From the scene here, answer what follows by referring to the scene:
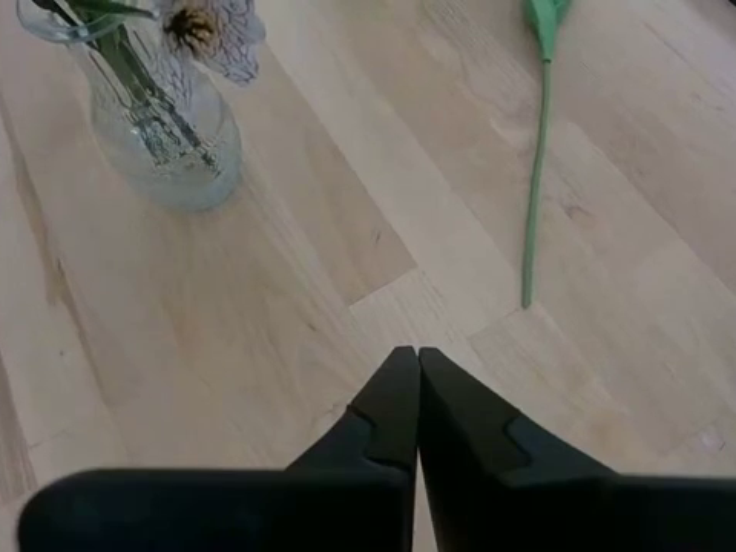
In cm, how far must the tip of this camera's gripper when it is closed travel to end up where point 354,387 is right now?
16.3

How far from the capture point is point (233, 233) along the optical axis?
306 millimetres

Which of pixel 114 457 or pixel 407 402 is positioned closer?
pixel 407 402

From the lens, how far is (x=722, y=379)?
256 mm

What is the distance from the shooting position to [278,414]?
0.862 ft

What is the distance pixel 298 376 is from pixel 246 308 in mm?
51

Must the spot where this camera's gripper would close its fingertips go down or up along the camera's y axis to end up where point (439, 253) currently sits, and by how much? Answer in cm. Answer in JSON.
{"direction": "up", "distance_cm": 3.2}

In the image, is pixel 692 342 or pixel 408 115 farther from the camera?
pixel 408 115

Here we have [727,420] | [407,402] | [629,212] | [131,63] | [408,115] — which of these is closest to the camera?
[407,402]

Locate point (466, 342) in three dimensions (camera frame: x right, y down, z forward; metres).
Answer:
(0.054, 0.037, 0.272)

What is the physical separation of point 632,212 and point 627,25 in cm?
15.5

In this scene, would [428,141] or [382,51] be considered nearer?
[428,141]

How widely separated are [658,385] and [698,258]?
0.268ft

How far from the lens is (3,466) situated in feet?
0.855

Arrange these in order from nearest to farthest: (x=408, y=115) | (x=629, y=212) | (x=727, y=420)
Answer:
(x=727, y=420) < (x=629, y=212) < (x=408, y=115)

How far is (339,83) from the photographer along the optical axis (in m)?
0.348

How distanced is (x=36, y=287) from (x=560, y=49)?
1.246ft

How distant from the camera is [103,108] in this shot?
242 mm

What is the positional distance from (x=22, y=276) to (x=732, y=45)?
493 mm

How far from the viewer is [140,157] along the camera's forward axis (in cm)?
25.8

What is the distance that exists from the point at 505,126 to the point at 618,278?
12.2 cm

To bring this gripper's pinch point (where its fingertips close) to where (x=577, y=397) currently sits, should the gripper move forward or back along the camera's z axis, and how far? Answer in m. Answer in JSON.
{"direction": "forward", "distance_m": 0.148}

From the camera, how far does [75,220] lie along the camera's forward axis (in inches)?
12.49

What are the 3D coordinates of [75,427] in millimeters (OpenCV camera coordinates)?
(-158, 82, 266)

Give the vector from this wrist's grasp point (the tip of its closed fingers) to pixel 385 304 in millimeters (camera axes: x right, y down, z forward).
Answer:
(-1, -3, 174)

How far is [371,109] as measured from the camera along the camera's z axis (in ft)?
1.106

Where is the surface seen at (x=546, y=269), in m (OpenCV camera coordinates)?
(0.103, -0.004, 0.285)
